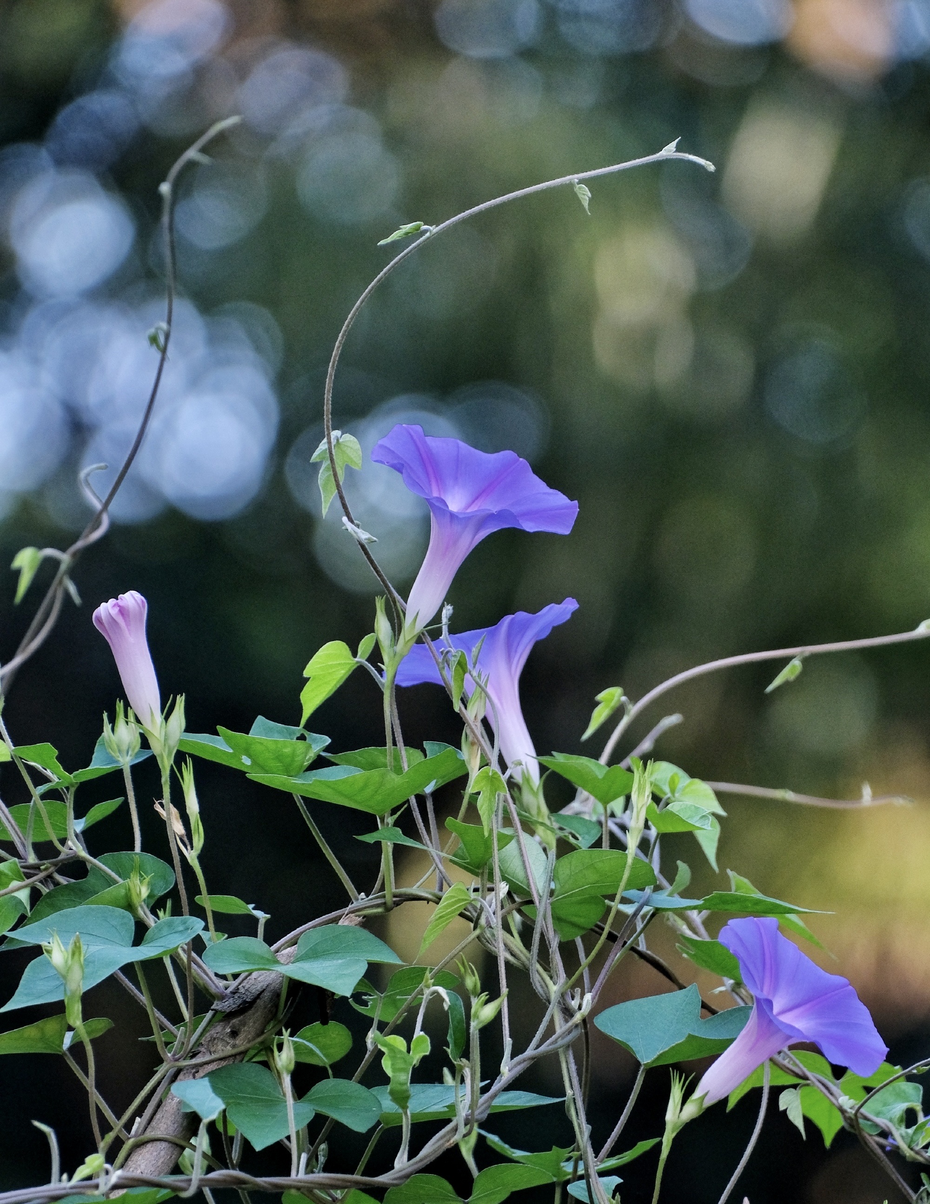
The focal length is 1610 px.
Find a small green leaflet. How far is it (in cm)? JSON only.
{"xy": [670, 1027], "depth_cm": 47.9}
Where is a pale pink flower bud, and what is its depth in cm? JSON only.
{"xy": [131, 652], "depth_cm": 48.9}
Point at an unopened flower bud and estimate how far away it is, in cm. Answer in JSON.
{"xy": [69, 972], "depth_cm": 41.1}
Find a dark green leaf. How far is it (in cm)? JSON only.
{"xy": [369, 783], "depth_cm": 45.9}
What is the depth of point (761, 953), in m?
0.472
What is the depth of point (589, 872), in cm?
46.9
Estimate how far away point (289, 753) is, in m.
0.477
